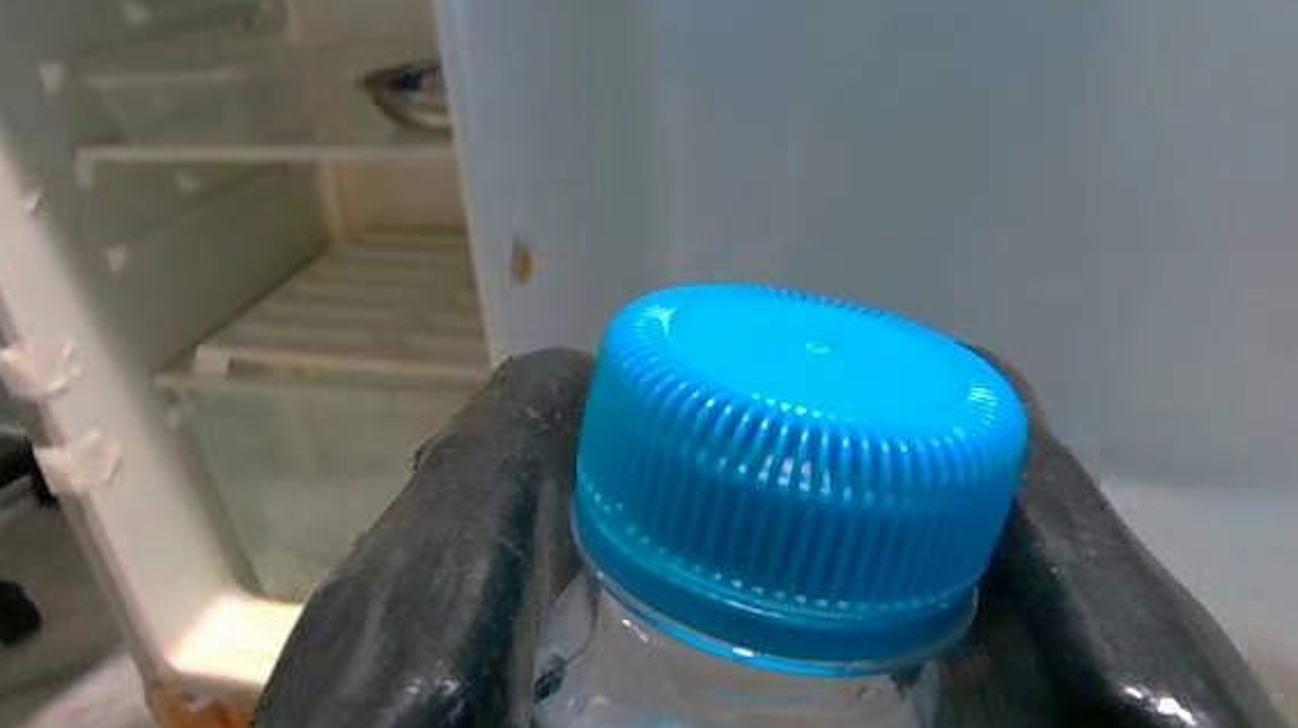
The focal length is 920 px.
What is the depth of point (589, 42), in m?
0.315
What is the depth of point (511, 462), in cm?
6.9
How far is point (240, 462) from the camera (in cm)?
73.5
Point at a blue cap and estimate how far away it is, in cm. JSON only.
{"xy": [800, 460], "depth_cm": 5.9}
